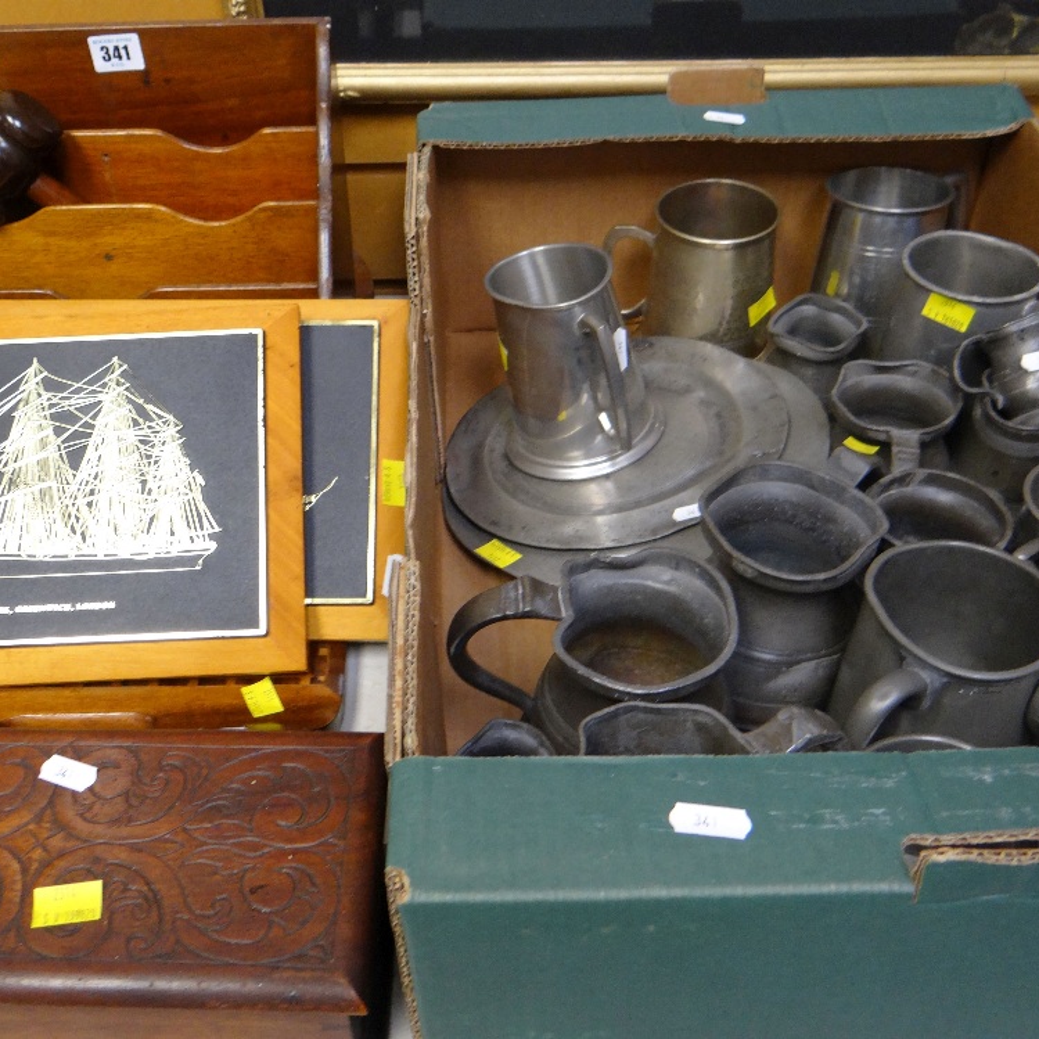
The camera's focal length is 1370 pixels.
the pewter mug with glass bottom at [608, 637] camera depth: 62.7 cm
the spot at pixel [21, 74] to the pewter plate at [689, 528] straight line: 49.4 cm
the tall pewter jug at [570, 365] depth value: 70.3 cm
viewer distance to the spot at pixel [993, 450]: 68.3 cm
the framed ship picture at [33, 498] vs the spot at pixel [21, 74] farther: the spot at pixel [21, 74]
closer to camera (the spot at pixel [103, 784] vs the spot at pixel [585, 493]): the spot at pixel [103, 784]
camera range to the pewter plate at [689, 528]: 70.5 cm
the framed ship picture at [33, 498] to the pewter mug with glass bottom at [608, 637] dist: 31.0 cm
